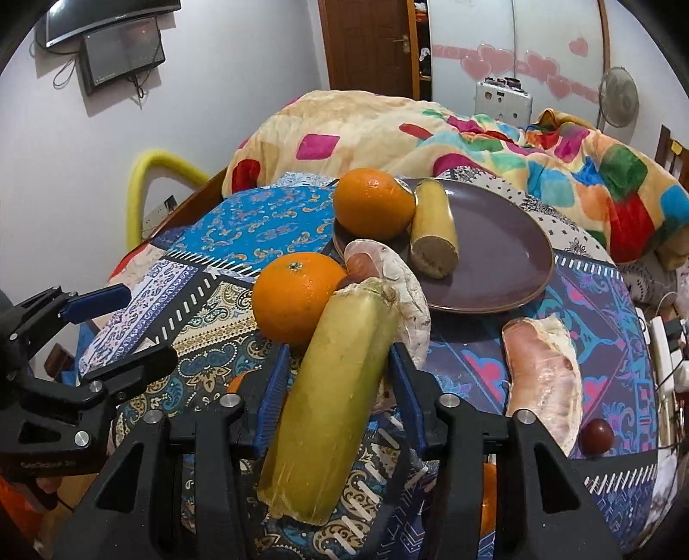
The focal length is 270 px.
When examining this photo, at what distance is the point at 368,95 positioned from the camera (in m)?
0.774

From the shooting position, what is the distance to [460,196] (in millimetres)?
254

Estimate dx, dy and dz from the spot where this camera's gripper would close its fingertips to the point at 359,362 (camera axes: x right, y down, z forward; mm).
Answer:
(8, -7, -29)

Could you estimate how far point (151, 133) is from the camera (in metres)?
0.854

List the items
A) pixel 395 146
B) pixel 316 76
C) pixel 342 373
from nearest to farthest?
1. pixel 342 373
2. pixel 395 146
3. pixel 316 76

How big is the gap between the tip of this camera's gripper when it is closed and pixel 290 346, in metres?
0.032

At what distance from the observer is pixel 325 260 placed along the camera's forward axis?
15.9 cm

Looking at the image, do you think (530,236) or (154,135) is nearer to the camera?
(530,236)

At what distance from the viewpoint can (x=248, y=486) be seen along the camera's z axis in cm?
10.2

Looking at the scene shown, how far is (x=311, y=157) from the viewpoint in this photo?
51.8 cm

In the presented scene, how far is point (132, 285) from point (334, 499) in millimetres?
477

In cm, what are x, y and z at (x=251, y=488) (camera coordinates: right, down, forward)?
(-4.3, 10.3, 10.1)

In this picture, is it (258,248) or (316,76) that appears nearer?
(258,248)

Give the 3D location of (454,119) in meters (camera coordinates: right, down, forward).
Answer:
(0.402, -0.563, 0.712)

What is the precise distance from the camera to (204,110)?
3.586ft

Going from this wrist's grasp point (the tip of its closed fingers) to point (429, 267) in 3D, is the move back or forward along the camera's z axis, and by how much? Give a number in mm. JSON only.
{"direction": "forward", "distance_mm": 53}

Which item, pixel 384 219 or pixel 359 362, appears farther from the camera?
pixel 384 219

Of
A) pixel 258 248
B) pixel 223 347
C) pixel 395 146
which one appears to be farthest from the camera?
pixel 395 146

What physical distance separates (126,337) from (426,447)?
24.2 cm

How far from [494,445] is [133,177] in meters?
1.314

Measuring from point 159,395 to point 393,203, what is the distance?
0.216 metres

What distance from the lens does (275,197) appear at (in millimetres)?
313

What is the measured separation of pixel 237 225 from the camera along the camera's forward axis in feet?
0.940

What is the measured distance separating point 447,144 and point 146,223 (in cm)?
122.8

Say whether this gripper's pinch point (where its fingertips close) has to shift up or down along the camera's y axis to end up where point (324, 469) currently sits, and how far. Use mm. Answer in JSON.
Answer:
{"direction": "down", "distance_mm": 30}

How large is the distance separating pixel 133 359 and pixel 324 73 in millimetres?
2919

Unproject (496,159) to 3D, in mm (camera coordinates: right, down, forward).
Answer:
(334, -264, 437)
